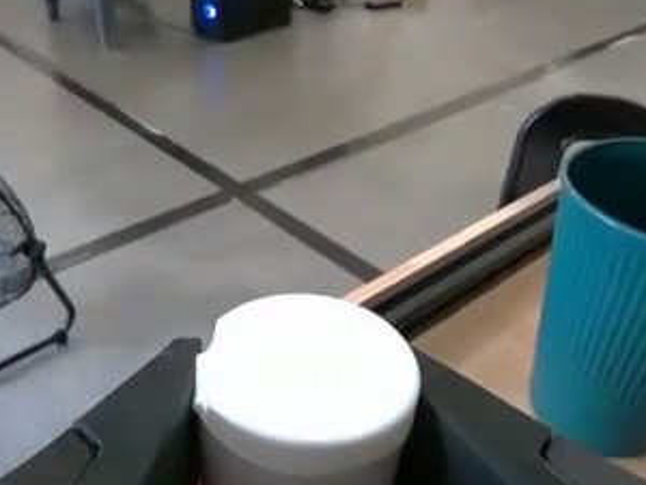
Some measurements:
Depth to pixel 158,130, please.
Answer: approximately 258 centimetres
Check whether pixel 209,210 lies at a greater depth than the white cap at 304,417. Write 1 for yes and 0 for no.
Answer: 1
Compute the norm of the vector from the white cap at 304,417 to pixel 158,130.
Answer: approximately 262 centimetres
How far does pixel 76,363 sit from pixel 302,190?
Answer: approximately 100 centimetres
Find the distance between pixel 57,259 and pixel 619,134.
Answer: approximately 164 centimetres
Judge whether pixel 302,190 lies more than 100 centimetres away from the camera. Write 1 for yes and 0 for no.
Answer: 1
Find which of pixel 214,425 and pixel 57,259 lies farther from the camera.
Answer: pixel 57,259
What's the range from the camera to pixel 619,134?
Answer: approximately 49 centimetres
